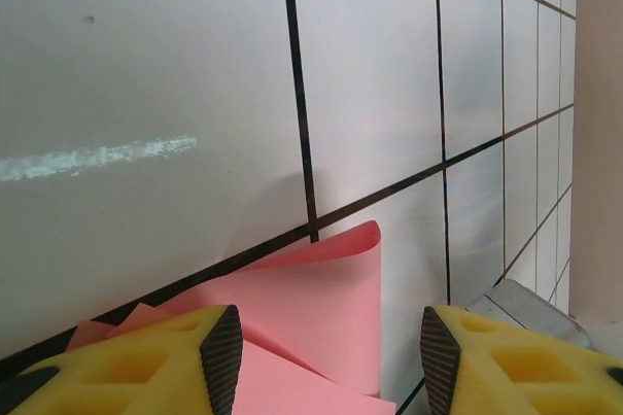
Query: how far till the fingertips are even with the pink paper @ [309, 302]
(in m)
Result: 0.02
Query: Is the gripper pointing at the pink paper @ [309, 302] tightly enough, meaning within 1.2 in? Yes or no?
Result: yes
